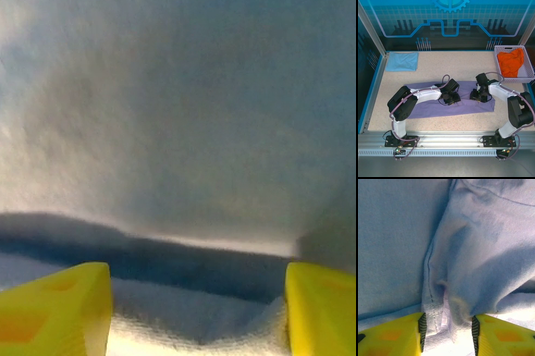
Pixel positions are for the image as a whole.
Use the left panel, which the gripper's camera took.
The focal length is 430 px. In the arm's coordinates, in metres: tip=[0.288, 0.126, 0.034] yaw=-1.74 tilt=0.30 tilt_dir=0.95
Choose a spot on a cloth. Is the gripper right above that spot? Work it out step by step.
Cloth: pixel (190, 77)
Going straight down, the gripper lands at: (203, 268)
Gap right in the image ≈ -0.002 m
Gap up in the image ≈ 0.044 m
Image right, in the arm's axes = (cos(yaw), sin(yaw)) = (cos(-1.74), sin(-1.74)) = (-0.168, -0.986)
Image up, in the arm's axes = (-sin(yaw), cos(yaw)) = (0.986, -0.168)
Move = gap right × image right + gap up × image up = -0.002 × (-0.168, -0.986) + 0.044 × (0.986, -0.168) = (0.044, -0.005) m
Goal = tip + move = (0.288, 0.126) + (0.044, -0.005) = (0.332, 0.121) m
Length of the move = √(0.044² + (-0.005)²) = 0.044 m
Lined up (within 0.02 m)? 0.044 ≥ 0.02, so no
